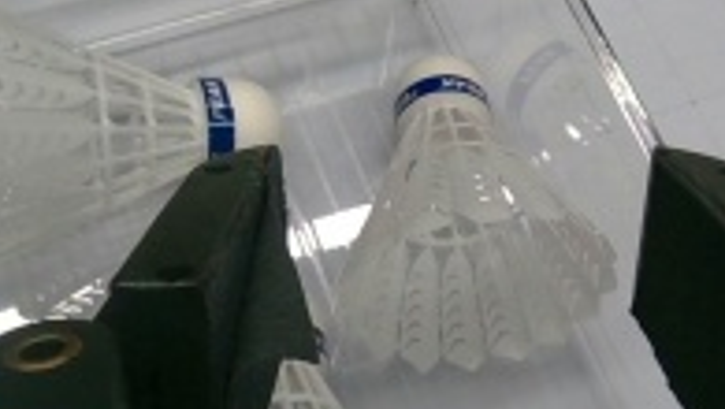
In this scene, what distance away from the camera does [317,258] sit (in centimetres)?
21.6

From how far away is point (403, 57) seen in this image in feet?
0.80

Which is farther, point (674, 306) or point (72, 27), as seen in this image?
point (72, 27)

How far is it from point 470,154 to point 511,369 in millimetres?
60

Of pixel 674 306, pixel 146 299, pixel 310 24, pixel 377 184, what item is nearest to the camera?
pixel 146 299

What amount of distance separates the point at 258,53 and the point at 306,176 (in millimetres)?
42

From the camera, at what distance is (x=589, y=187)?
23.0cm

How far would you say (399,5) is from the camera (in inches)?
9.90

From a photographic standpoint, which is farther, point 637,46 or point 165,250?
point 637,46

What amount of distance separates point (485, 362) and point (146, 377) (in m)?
0.14

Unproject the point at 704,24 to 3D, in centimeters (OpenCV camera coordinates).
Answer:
(11.0, -5.8, 25.6)

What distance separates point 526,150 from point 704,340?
14.3 centimetres

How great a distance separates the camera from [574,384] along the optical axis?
0.20m

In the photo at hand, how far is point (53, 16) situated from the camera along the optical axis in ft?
0.80

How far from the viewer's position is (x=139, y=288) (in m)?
0.08

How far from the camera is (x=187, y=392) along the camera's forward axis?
8.1 centimetres

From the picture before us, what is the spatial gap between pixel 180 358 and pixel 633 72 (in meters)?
0.20

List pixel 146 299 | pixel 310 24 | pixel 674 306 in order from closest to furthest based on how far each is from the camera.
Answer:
pixel 146 299 → pixel 674 306 → pixel 310 24

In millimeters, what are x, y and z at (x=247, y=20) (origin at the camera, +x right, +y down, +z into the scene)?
(-34, -54, 246)

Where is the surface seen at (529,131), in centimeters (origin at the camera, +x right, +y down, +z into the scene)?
(5.0, -2.1, 23.6)

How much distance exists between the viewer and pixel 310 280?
21.3cm

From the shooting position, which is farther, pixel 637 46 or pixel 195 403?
pixel 637 46
